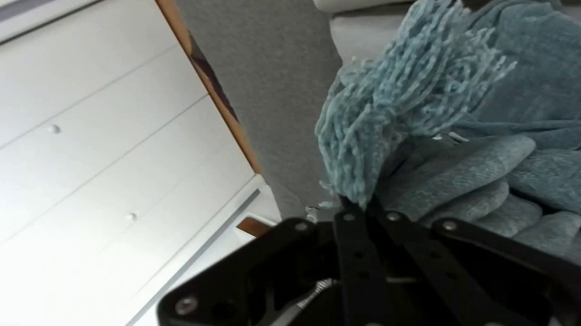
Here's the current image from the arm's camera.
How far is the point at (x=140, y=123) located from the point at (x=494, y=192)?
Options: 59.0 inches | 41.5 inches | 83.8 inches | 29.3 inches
83.8 inches

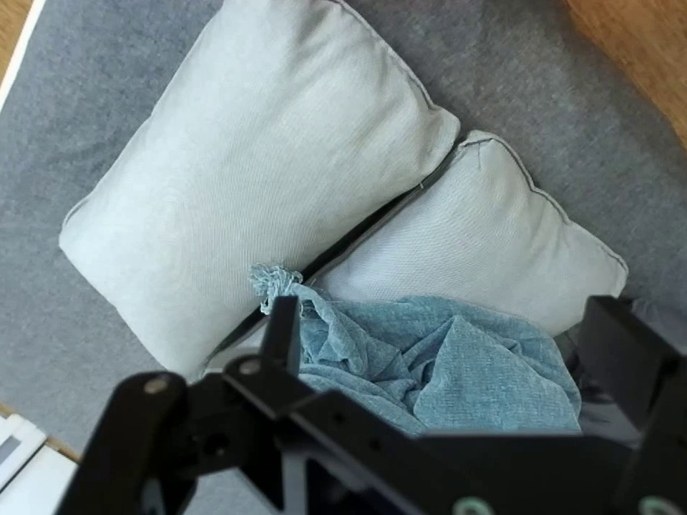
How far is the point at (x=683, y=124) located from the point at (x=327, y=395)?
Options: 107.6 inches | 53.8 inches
53.8 inches

